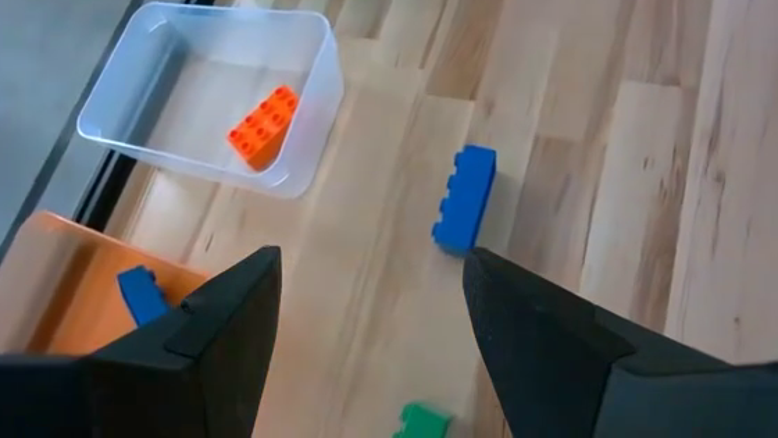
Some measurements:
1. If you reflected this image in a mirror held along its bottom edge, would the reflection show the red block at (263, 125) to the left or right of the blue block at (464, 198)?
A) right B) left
B
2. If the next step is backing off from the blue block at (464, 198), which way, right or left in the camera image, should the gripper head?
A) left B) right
A
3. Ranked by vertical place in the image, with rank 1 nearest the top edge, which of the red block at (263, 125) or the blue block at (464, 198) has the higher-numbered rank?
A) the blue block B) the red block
A
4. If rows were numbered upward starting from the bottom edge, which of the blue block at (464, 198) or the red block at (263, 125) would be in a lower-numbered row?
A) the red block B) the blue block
B
